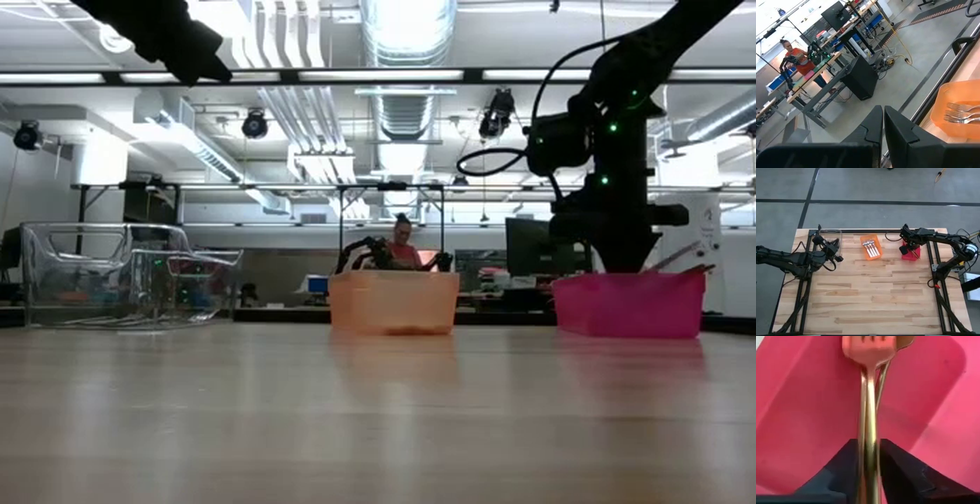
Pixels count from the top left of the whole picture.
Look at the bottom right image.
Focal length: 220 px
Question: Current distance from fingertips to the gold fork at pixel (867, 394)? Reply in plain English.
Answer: Distance from the fingertips to the gold fork at pixel (867, 394): 31 millimeters.

